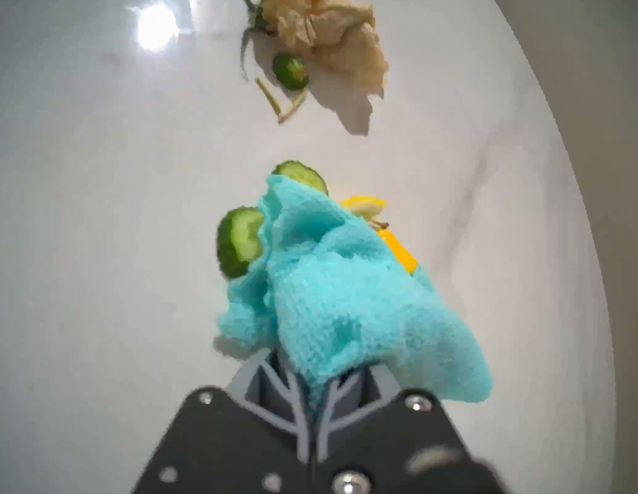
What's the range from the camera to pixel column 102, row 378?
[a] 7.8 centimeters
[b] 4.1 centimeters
a
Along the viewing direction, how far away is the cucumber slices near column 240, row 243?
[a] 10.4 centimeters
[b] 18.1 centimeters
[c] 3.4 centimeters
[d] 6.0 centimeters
a
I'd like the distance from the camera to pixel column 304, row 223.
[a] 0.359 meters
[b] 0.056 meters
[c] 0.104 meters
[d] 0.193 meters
c
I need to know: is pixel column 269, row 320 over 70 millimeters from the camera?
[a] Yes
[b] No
a
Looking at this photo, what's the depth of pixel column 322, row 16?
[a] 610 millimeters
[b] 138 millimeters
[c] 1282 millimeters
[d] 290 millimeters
b
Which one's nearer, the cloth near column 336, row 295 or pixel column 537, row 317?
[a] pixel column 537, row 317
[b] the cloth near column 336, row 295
b
